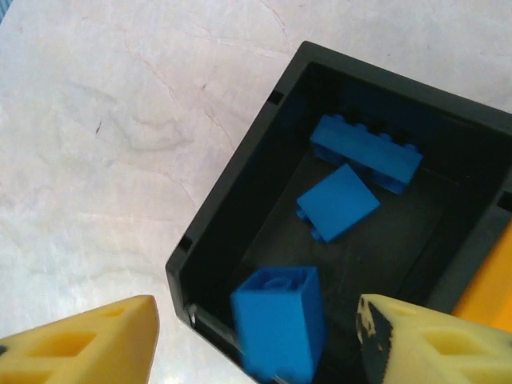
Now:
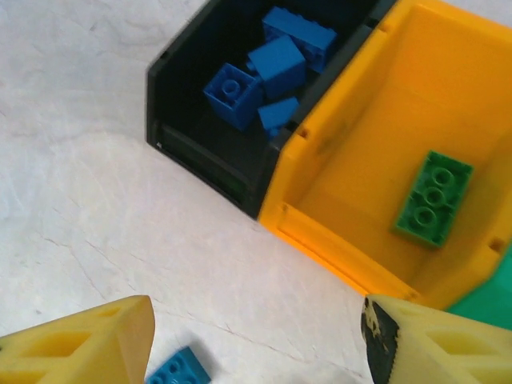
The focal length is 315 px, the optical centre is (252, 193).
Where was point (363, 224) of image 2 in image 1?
out of view
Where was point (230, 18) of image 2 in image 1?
[268, 156]
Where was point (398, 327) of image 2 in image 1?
on the gripper
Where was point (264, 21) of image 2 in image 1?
[311, 138]
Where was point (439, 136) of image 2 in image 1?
out of view
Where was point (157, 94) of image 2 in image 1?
[184, 285]
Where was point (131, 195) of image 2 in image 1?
[168, 359]
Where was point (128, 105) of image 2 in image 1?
[150, 235]
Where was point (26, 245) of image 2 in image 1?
out of view
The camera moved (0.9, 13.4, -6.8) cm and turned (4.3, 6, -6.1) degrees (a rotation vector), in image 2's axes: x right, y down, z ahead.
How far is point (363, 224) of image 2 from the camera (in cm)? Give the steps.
Match in image 1: out of view, so can't triangulate
Estimated depth ≈ 23.9 cm
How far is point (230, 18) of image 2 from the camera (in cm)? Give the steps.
Match in image 1: (268, 156)
Lens distortion: small
Corrected for the turn = (268, 156) rotated by (-4.3, -6, 6.1) degrees = (238, 180)
Disparity in y = 180 - 18 = 162 px
Pixels from centre = 180 - 193 = -13 px
Depth = (focal length · move down - pixels from centre · move ahead) / disparity = (315 · 13.4 - (-13) · (-6.8)) / 162 = (4221 - 88.4) / 162 = 4132.6 / 162 = 25.5 cm
